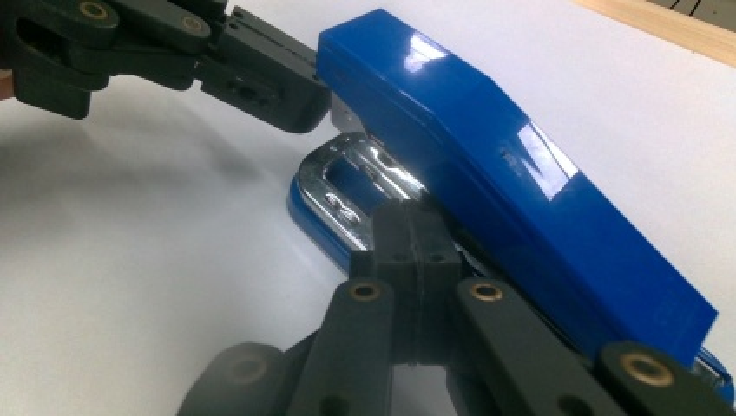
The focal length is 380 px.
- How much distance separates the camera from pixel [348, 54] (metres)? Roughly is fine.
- approx. 0.09 metres
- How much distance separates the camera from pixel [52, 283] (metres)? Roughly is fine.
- approx. 0.12 metres
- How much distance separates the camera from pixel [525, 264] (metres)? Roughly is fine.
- approx. 0.08 metres
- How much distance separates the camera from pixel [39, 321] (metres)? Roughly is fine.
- approx. 0.11 metres
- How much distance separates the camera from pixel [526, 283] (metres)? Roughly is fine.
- approx. 0.08 metres
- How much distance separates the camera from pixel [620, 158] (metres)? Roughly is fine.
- approx. 0.15 metres
